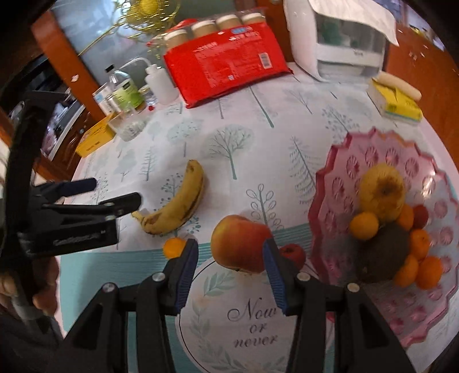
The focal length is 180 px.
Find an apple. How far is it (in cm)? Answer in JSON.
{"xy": [239, 242], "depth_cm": 15.8}
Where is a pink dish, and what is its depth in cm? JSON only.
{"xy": [338, 160], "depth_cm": 16.7}
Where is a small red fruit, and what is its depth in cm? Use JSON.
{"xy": [293, 254], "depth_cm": 16.8}
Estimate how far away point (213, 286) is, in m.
0.199
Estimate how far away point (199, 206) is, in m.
0.255
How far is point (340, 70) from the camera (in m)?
0.294
